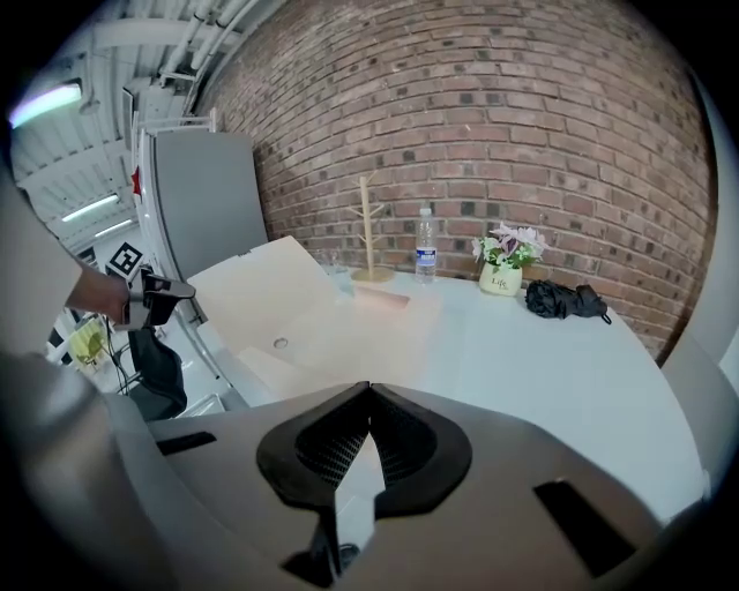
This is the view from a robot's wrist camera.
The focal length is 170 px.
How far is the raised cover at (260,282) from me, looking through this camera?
approximately 39.3 centimeters
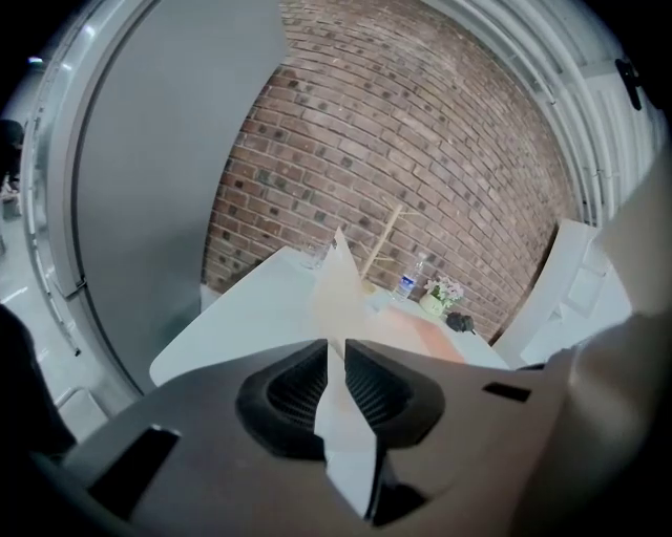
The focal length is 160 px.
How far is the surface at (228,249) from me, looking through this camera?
approximately 64.1 centimeters
